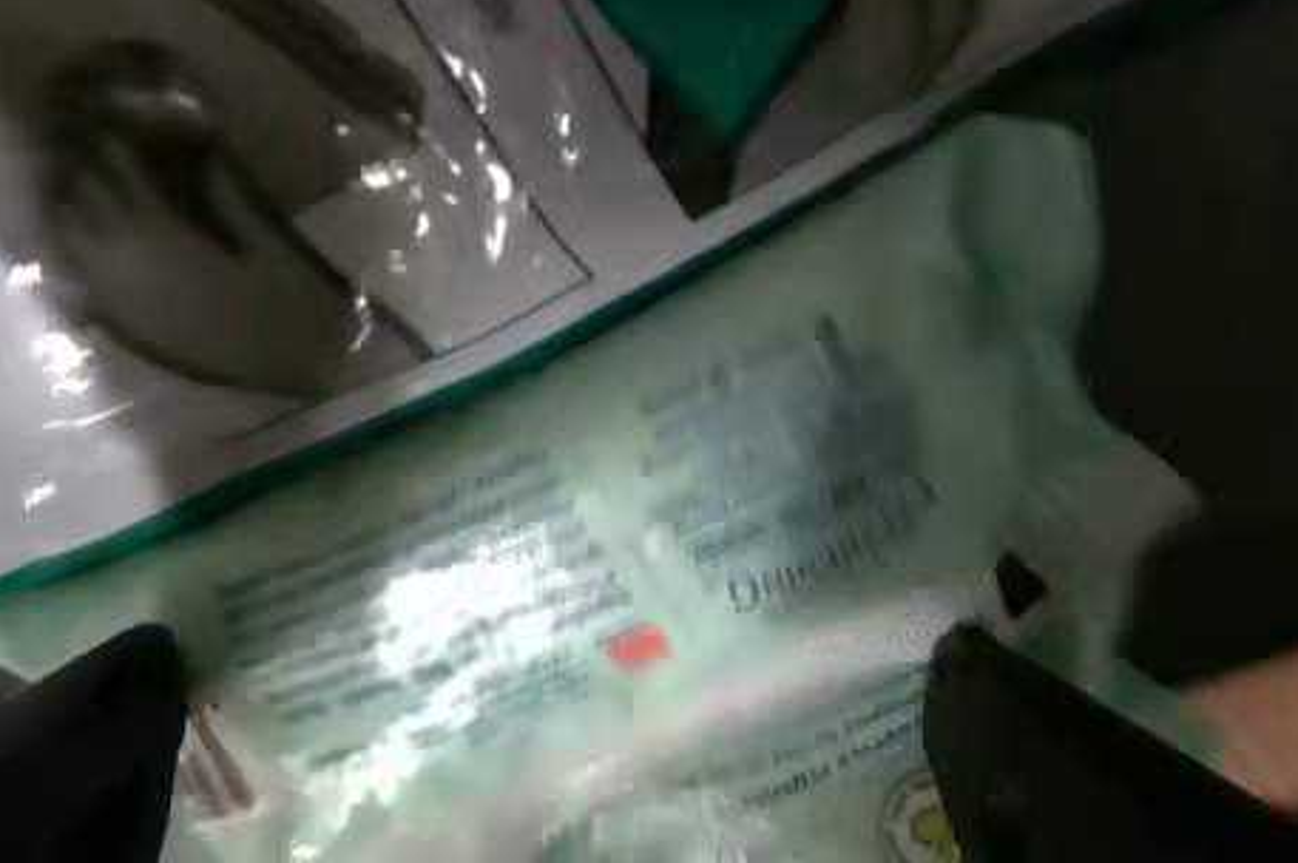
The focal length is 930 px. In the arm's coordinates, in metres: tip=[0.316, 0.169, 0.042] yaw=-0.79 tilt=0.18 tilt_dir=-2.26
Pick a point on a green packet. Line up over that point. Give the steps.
Green packet: pixel (558, 566)
Going straight down, the gripper lands at: (540, 678)
Offset right in the image ≈ 0.001 m
Offset up in the image ≈ 0.014 m
Image right, in the arm's axes = (cos(yaw), sin(yaw)) = (cos(-0.79), sin(-0.79)) = (0.704, -0.710)
Image up, in the arm's axes = (-sin(yaw), cos(yaw)) = (0.710, 0.704)
Move = offset right × image right + offset up × image up = 0.001 × (0.704, -0.710) + 0.014 × (0.710, 0.704) = (0.011, 0.009) m
New position = tip + move = (0.316, 0.169) + (0.011, 0.009) = (0.327, 0.178) m
Length of the move = √(0.011² + 0.009²) = 0.014 m
Lined up before the move (within 0.02 m)? 0.014 < 0.02, so yes
